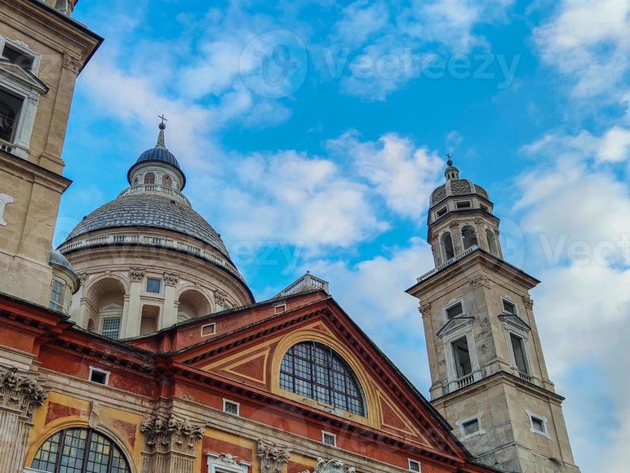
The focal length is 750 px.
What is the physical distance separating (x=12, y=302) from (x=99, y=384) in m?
3.61

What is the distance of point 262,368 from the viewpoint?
2545 cm

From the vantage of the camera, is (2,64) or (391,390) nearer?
(2,64)

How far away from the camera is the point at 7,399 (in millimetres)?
18509

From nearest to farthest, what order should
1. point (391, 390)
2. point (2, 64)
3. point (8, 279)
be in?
point (8, 279) → point (2, 64) → point (391, 390)

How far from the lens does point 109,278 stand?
3504 centimetres

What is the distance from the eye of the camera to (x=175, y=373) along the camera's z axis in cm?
2235

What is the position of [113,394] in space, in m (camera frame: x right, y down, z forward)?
(-5.88, 4.59, 21.40)

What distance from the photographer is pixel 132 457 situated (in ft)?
68.3

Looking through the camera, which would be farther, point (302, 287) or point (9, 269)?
point (302, 287)

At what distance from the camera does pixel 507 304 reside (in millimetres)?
38410

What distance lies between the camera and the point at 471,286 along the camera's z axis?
37.9 meters

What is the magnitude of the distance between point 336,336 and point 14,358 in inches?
515

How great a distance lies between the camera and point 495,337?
35.7m

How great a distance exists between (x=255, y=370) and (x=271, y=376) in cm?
69

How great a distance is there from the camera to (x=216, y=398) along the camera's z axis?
23380mm

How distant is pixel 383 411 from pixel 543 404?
10.8m

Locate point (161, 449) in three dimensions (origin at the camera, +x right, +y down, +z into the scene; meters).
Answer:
(-4.41, 6.15, 21.19)

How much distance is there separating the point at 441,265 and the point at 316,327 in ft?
44.6

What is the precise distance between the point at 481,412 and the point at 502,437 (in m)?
1.76

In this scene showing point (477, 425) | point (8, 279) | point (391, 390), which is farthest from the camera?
point (477, 425)

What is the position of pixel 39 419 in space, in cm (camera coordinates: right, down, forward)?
(-732, 487, 1938)

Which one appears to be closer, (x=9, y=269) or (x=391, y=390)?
(x=9, y=269)
